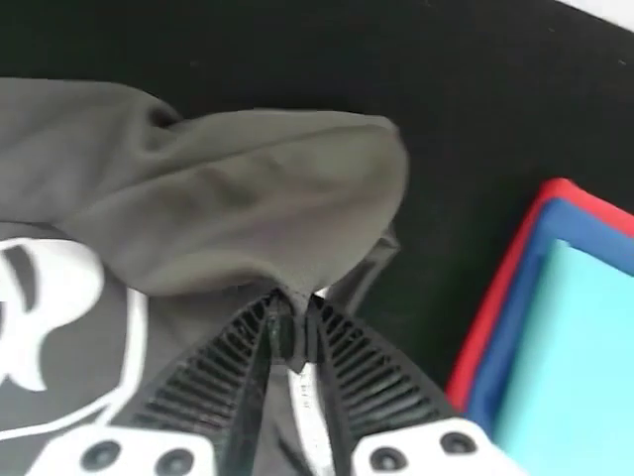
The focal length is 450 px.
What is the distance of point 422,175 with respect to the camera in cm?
20.8

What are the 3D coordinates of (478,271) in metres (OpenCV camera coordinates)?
(0.074, 0.017, 0.200)

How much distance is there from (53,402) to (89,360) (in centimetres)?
2.0

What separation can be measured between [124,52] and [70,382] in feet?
0.488

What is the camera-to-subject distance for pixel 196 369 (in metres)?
0.096

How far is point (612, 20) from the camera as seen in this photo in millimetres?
226

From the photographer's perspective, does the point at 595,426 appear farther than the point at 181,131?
No

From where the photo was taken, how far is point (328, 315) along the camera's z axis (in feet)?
0.406

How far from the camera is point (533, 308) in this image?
16.1 centimetres

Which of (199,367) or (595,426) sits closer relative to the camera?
(199,367)

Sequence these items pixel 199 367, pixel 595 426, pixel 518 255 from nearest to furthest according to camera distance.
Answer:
pixel 199 367
pixel 595 426
pixel 518 255

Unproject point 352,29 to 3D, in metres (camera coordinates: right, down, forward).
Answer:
(0.020, -0.099, 0.220)

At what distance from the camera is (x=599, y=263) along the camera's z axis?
0.535ft

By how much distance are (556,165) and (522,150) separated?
17mm

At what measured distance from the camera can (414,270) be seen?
200 mm

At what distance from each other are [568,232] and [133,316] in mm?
177

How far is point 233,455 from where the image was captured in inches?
3.23

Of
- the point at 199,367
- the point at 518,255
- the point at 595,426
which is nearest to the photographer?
the point at 199,367

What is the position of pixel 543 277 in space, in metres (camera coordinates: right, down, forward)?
(0.084, 0.017, 0.165)

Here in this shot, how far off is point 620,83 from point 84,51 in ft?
0.849

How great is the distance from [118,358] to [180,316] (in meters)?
0.033

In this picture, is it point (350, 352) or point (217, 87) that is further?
point (217, 87)

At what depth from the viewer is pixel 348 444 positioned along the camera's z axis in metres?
0.080
